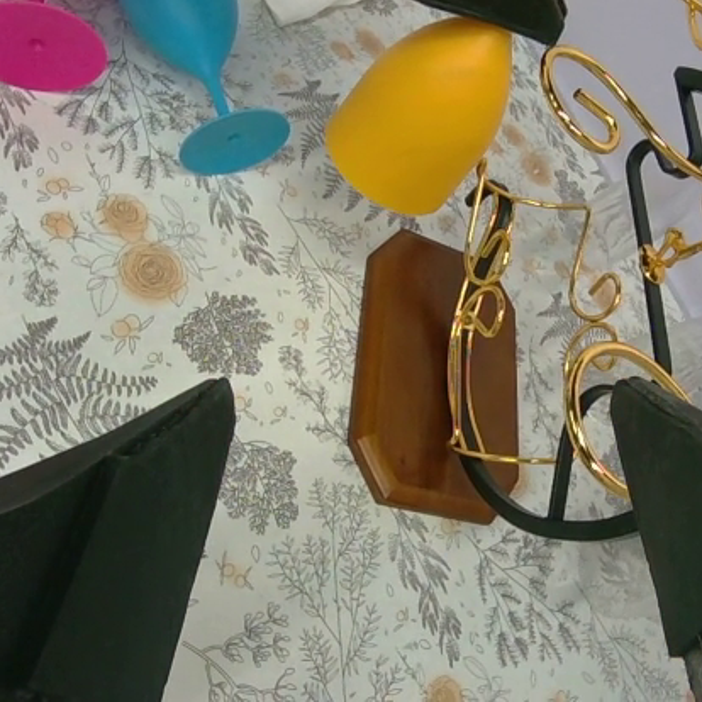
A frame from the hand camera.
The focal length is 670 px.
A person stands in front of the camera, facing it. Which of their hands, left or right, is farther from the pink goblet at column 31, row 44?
left
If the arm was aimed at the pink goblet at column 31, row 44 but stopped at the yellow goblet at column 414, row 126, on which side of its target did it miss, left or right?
right
